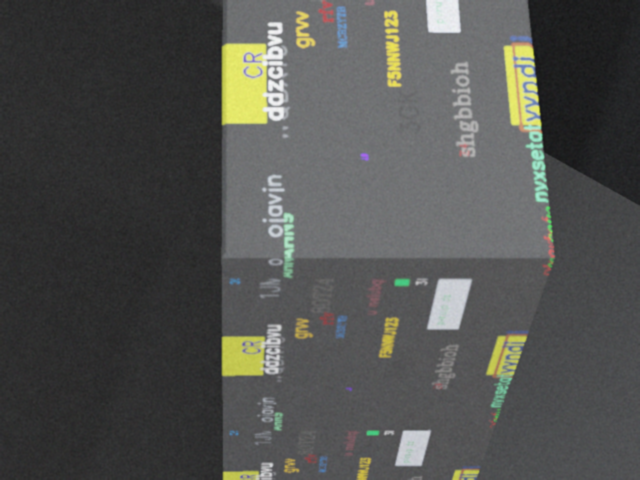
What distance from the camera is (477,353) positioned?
344 millimetres

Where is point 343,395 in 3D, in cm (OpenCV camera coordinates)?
(0.5, 3.4, 36.0)

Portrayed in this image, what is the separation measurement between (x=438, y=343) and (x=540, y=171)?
0.044m

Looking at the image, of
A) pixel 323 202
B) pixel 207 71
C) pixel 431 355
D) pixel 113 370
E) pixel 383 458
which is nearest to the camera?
pixel 323 202

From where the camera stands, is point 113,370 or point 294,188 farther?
point 113,370

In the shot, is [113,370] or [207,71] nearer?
[113,370]

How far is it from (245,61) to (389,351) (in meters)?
0.066

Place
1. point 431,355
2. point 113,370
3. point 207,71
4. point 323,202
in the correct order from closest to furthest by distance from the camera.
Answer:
point 323,202 → point 431,355 → point 113,370 → point 207,71

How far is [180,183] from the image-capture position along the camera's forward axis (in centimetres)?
62.8

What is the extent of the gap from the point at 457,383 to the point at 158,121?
30.8cm

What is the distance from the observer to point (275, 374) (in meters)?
0.350

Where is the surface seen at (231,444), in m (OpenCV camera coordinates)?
(-0.020, 0.047, 0.383)

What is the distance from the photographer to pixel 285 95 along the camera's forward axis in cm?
32.2

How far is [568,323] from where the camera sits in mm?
607

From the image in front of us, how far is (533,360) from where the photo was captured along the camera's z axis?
0.599 m

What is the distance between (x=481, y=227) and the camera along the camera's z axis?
0.310 m

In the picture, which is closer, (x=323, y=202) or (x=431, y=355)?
(x=323, y=202)

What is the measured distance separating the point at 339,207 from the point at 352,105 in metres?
0.023

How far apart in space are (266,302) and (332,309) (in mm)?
13

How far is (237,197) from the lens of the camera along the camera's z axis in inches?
12.22

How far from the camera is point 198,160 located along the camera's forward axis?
0.633 m

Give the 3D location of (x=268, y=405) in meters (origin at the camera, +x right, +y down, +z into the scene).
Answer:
(-0.011, 0.036, 0.364)

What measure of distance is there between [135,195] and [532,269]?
1.087 feet
